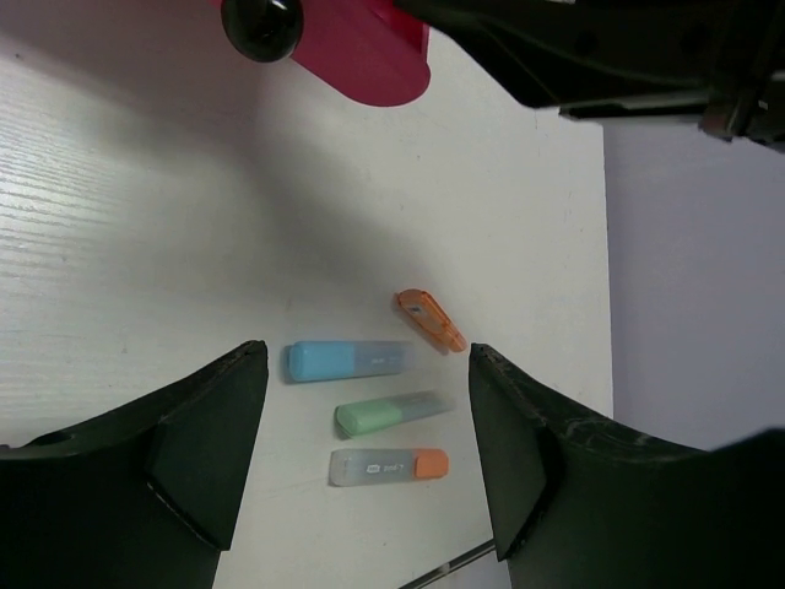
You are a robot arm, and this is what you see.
Q: how far forward must the claw go to be level with the light blue stick
In cm, please. A rough figure will do.
A: 8 centimeters
Q: gripper has to go left to reach the light blue stick? Reply YES or NO.
A: YES
